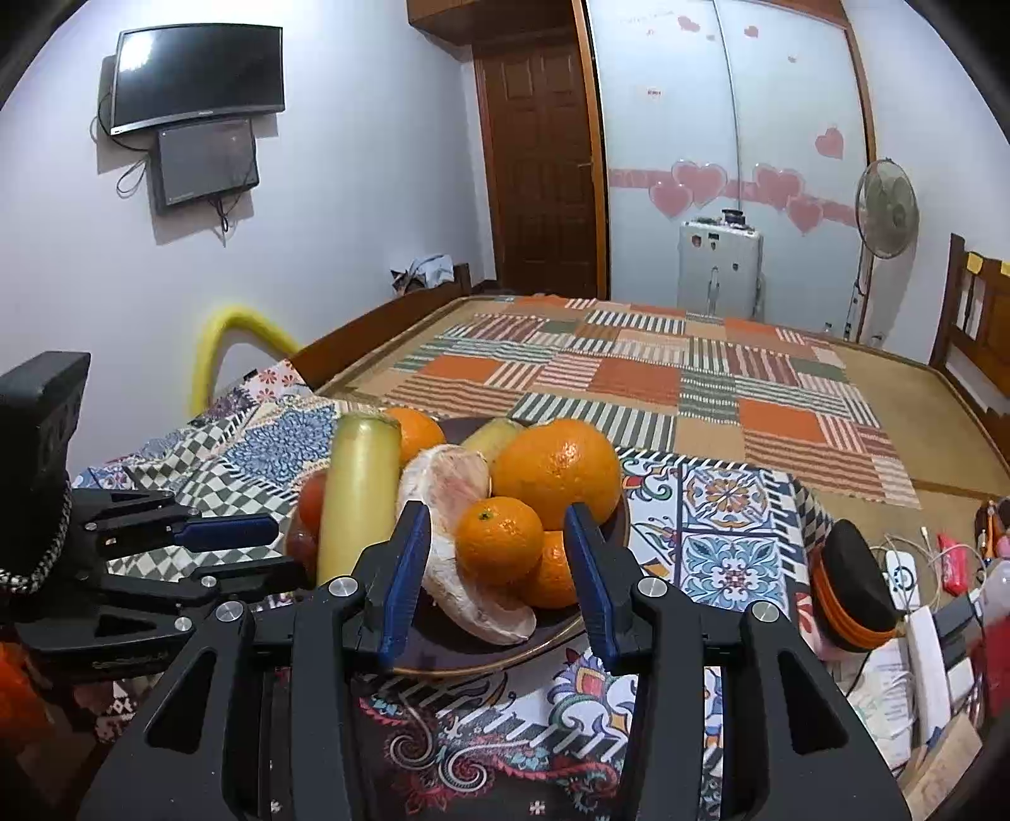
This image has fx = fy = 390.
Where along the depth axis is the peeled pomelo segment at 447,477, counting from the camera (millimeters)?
The camera is 181 mm from the peeled pomelo segment at 447,477.

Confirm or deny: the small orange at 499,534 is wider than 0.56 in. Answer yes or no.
Yes

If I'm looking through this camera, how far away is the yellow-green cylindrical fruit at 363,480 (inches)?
Roughly 6.5 in.

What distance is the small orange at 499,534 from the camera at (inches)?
Approximately 5.5 in.

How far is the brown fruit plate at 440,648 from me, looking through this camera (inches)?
The depth is 5.7 in.

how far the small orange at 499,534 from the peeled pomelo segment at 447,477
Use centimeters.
~5.0 cm

